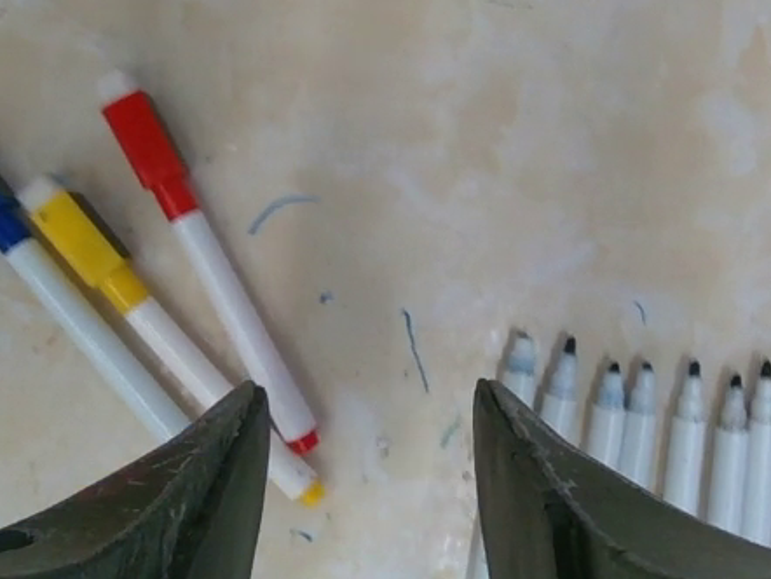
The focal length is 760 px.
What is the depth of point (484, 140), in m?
0.21
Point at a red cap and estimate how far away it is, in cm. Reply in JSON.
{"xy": [131, 115], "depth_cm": 19.1}
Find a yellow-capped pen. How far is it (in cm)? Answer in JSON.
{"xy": [74, 232], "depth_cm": 19.2}
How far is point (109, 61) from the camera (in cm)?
20.2
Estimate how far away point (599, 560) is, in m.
0.07
